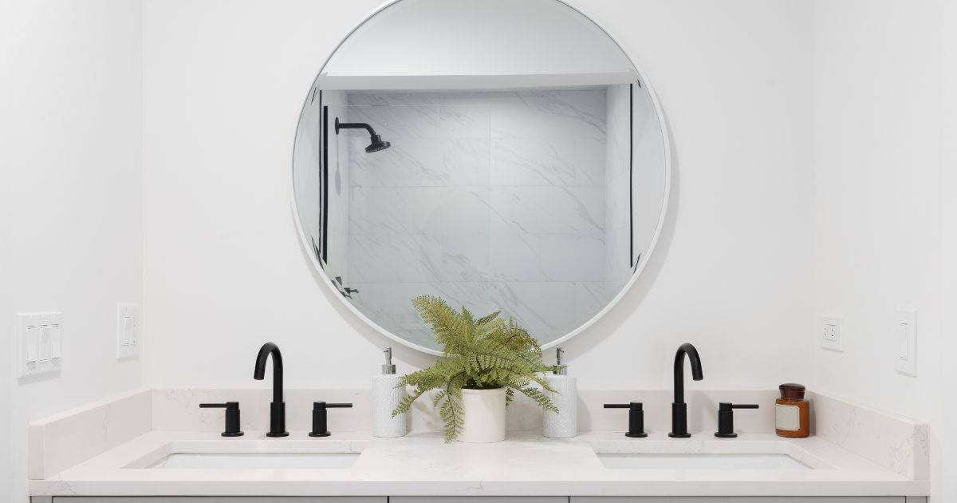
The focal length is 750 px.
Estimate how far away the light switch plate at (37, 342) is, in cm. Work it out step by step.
Edges: (39, 312), (39, 375)
Real span ≈ 11.9 cm
Span in the image = 375 - 312 = 63 px
Distance from the camera = focal length · real span / span in the image = 750 · 11.9 / 63 = 141.7 cm
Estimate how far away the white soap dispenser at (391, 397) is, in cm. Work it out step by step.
Edges: (386, 347), (391, 437)
Real span ≈ 21.2 cm
Span in the image = √((391 - 386)² + (437 - 347)²) = 90 px
Distance from the camera = focal length · real span / span in the image = 750 · 21.2 / 90 = 176.7 cm
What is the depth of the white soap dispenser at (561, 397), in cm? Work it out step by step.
Edges: (560, 348), (560, 439)
Real span ≈ 21.3 cm
Span in the image = 439 - 348 = 91 px
Distance from the camera = focal length · real span / span in the image = 750 · 21.3 / 91 = 175.5 cm
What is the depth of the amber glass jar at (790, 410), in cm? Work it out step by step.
Edges: (792, 383), (792, 437)
Real span ≈ 13.0 cm
Span in the image = 437 - 383 = 54 px
Distance from the camera = focal length · real span / span in the image = 750 · 13.0 / 54 = 180.6 cm
